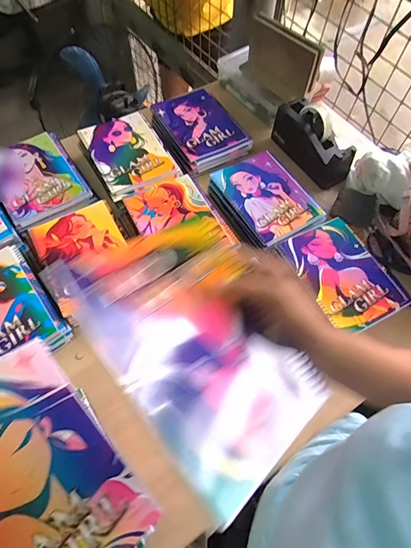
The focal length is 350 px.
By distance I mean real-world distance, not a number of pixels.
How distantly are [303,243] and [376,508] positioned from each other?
0.50 meters

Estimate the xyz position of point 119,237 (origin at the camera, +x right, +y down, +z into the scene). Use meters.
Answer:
(-0.162, -0.069, 0.654)

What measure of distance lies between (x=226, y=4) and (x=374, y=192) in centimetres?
80.3

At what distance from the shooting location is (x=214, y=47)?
1242mm

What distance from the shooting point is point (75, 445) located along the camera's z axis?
30.5cm

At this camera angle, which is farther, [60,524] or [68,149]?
[68,149]

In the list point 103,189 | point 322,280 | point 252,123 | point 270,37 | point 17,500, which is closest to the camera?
point 17,500

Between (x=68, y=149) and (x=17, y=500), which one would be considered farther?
(x=68, y=149)

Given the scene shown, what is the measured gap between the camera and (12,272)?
0.61 metres

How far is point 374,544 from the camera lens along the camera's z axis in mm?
200

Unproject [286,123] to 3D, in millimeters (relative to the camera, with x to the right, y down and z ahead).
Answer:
(190, -353, 814)

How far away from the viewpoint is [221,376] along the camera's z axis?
0.827ft

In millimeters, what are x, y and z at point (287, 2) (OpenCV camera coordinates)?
(249, -827, 1057)

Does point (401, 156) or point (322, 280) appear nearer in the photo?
point (322, 280)

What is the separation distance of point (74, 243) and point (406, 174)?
28.44 inches

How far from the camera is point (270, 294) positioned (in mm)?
300

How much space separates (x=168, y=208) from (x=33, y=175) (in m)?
0.29

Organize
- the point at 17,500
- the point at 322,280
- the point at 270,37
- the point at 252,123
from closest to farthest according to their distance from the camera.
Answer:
the point at 17,500 → the point at 322,280 → the point at 270,37 → the point at 252,123

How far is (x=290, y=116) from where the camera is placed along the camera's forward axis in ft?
2.61

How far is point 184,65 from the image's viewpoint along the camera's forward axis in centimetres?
144.1

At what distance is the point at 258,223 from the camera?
2.267 feet

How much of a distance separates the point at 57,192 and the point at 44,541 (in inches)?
23.77

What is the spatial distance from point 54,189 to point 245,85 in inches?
22.83
